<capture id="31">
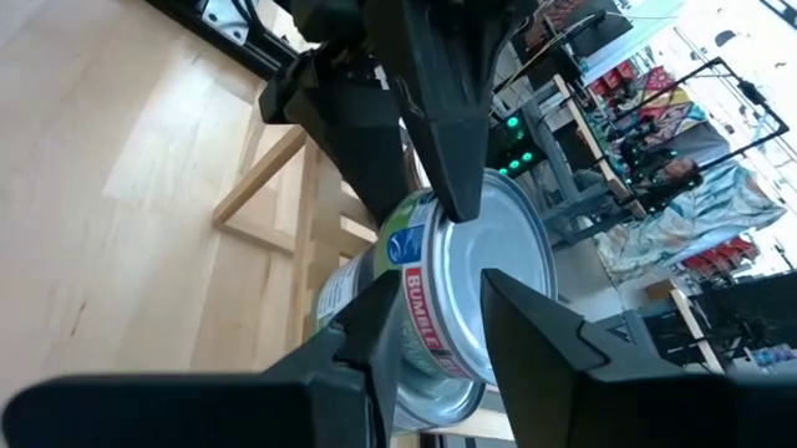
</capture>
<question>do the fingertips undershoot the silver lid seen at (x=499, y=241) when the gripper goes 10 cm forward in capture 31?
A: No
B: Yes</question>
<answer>A</answer>
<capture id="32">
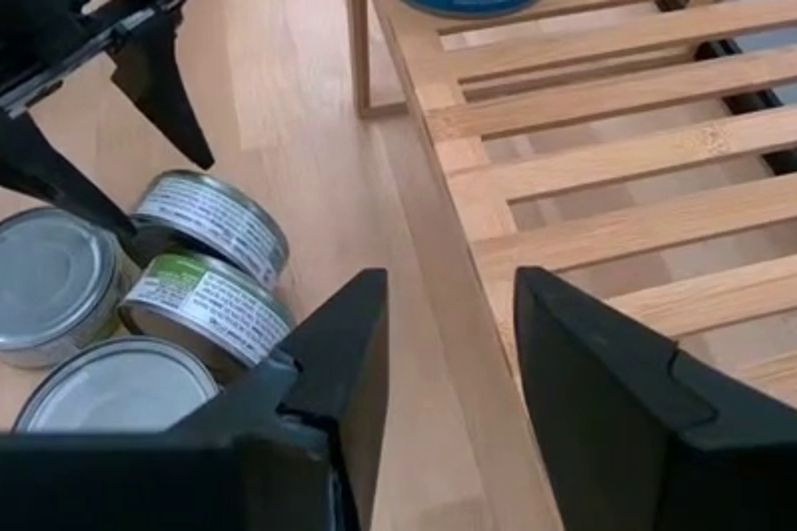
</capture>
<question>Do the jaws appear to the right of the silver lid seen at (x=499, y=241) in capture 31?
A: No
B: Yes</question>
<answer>A</answer>
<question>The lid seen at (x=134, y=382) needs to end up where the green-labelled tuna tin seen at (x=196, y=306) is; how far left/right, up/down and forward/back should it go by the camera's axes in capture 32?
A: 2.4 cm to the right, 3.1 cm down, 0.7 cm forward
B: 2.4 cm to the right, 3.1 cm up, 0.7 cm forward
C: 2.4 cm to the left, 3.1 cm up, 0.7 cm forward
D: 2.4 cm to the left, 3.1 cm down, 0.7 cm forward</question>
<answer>B</answer>
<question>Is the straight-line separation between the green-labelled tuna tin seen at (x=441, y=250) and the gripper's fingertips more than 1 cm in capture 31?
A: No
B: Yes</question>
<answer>B</answer>
